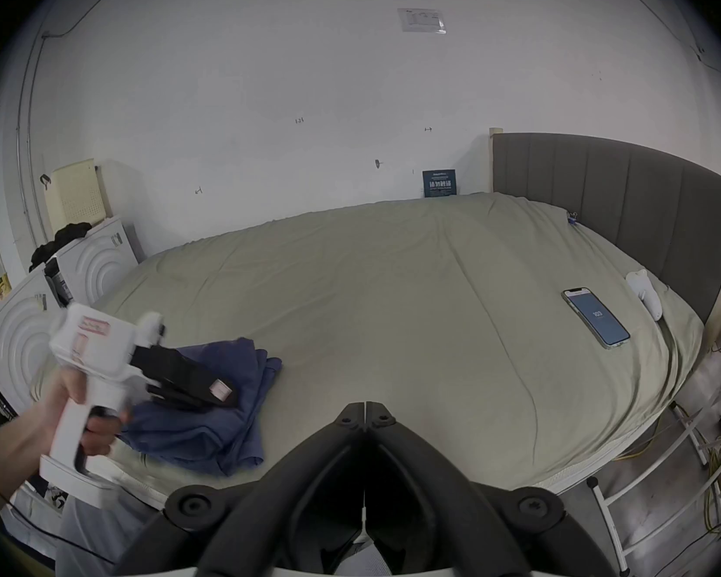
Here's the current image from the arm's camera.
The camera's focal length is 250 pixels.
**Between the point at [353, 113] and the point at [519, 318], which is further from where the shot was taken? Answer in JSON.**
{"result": "point at [353, 113]"}

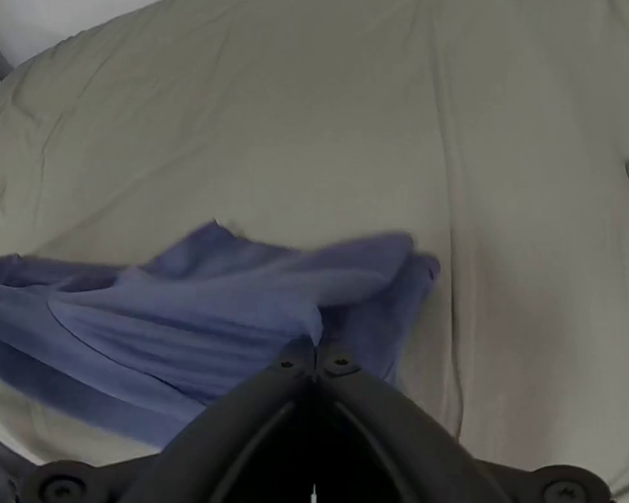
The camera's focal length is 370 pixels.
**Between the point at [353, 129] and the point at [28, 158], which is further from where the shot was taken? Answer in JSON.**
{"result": "point at [28, 158]"}

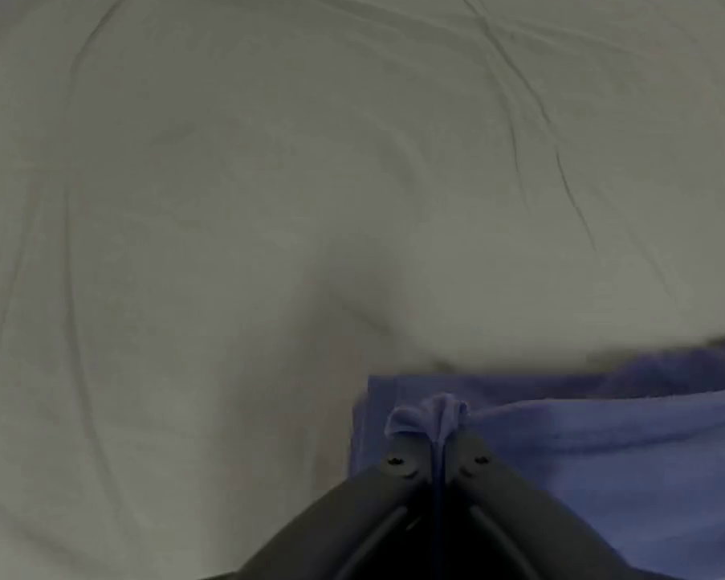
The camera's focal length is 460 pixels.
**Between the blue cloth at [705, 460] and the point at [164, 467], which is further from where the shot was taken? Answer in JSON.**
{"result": "point at [164, 467]"}

